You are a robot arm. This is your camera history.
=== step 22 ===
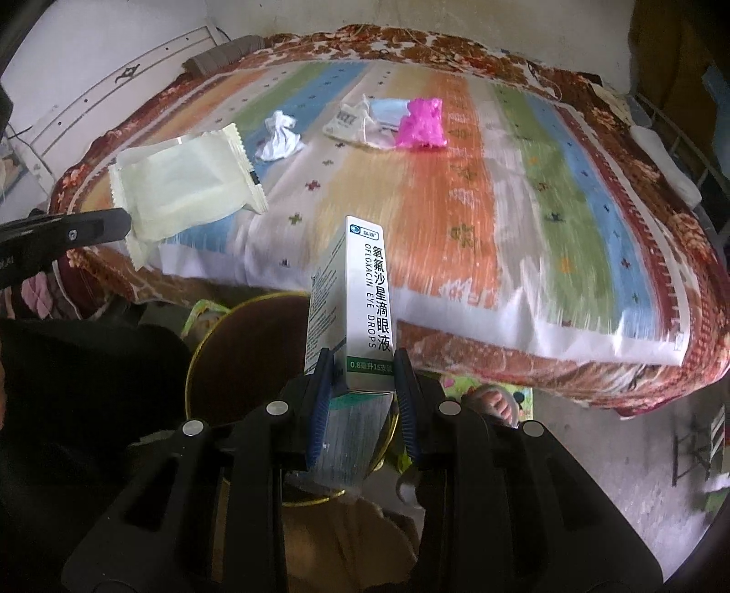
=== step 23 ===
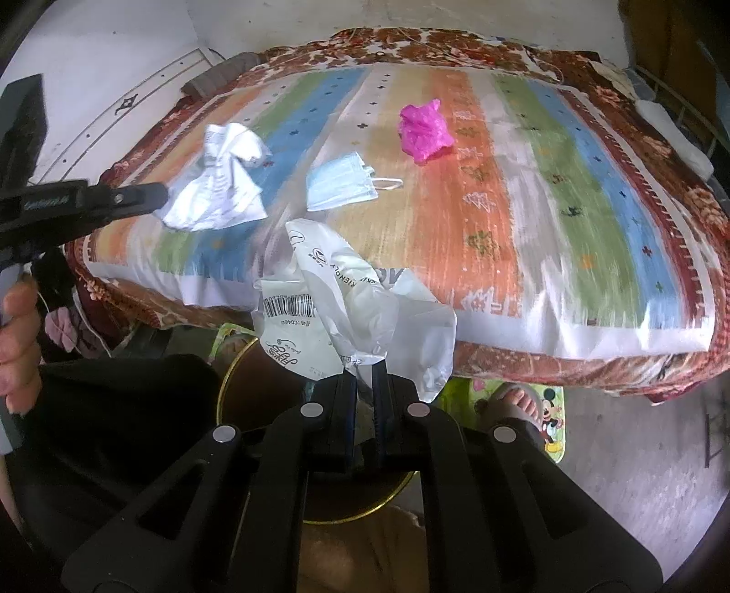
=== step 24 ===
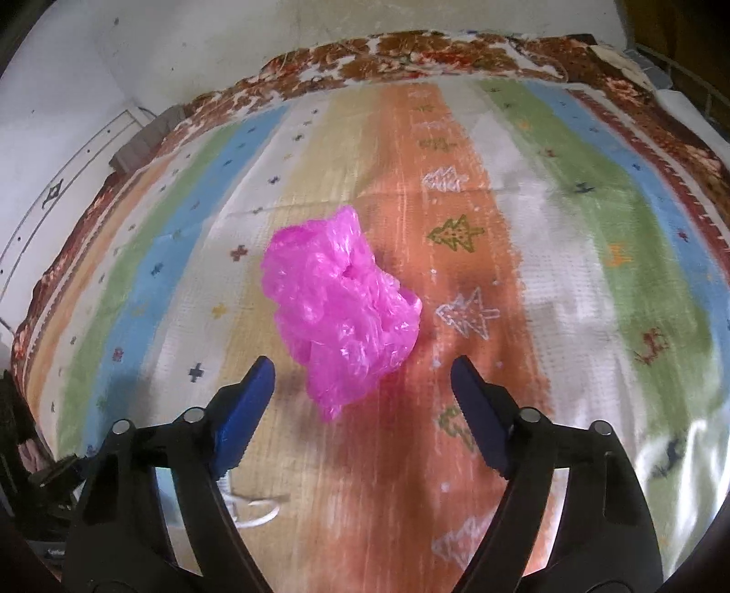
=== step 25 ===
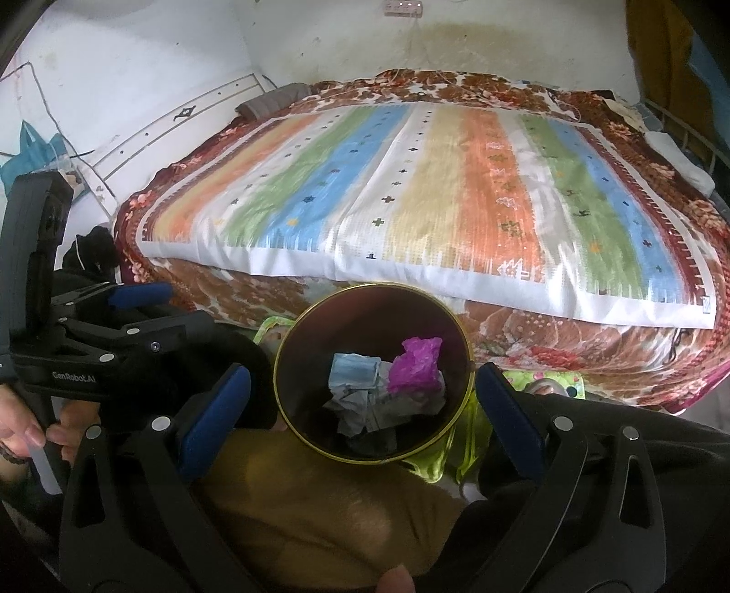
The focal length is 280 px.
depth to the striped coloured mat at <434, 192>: 43 cm
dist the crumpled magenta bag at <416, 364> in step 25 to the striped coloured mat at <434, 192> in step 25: 27 cm
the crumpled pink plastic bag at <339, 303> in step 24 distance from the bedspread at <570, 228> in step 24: 20 cm
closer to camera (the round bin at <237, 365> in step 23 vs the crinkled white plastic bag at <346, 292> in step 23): the crinkled white plastic bag
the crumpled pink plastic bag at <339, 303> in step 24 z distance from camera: 10 cm
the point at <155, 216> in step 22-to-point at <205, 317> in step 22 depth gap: 45 cm
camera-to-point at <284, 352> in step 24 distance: 18 cm
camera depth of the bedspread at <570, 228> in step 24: 18 cm
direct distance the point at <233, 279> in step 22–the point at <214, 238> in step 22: 6 cm
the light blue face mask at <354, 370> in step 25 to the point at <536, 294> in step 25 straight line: 31 cm
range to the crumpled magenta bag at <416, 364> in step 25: 36 cm
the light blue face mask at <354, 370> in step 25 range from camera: 45 cm
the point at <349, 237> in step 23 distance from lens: 31 cm
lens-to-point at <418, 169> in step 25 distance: 50 cm
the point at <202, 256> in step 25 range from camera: 53 cm
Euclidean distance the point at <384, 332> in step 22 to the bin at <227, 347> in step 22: 28 cm
